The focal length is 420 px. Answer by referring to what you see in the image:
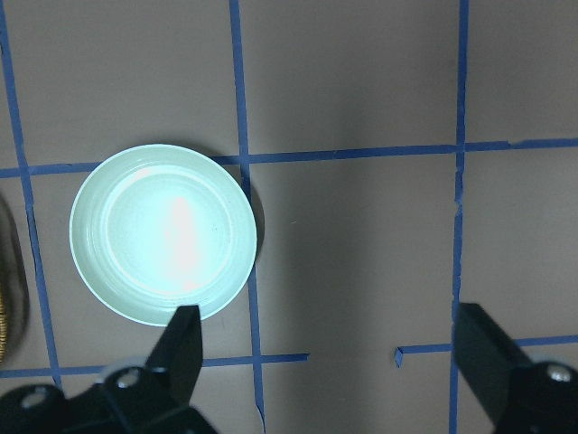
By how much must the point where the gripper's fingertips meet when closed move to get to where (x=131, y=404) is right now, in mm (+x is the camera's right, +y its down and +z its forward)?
(-48, 3, -66)

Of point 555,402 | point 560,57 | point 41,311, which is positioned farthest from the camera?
point 41,311

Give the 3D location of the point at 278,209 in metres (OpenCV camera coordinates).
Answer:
(-0.019, -0.006, 0.470)

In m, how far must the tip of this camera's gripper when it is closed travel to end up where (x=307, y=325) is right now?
0.350

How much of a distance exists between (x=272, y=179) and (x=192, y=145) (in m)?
0.092

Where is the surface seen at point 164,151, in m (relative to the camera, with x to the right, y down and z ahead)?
(-0.135, -0.065, 0.436)

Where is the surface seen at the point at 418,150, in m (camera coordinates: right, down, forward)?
(0.134, -0.070, 0.464)

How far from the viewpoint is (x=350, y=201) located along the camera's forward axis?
47.1 cm

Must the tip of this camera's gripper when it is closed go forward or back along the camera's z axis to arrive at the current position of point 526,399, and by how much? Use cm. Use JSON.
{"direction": "back", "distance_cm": 6.5}

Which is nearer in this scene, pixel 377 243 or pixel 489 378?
pixel 489 378

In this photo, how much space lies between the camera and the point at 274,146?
0.457 m

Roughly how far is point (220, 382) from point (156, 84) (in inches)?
13.73

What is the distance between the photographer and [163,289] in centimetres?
47.5

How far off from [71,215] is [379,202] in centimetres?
32.8

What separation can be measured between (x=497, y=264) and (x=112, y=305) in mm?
438

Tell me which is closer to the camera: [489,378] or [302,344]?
[489,378]

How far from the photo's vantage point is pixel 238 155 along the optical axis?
0.457 meters

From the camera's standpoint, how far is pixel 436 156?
0.466 m

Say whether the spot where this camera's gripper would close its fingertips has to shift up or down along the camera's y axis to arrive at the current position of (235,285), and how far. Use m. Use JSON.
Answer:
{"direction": "down", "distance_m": 0.039}

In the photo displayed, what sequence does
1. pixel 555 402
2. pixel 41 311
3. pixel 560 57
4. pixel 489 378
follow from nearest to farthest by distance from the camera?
pixel 555 402 → pixel 489 378 → pixel 560 57 → pixel 41 311

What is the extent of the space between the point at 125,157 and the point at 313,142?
0.198m

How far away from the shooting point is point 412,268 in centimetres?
48.9

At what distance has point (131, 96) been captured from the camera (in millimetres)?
441

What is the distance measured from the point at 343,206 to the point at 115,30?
0.983 feet

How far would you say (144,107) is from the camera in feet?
1.457

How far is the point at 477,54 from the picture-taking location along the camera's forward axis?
44.8 cm
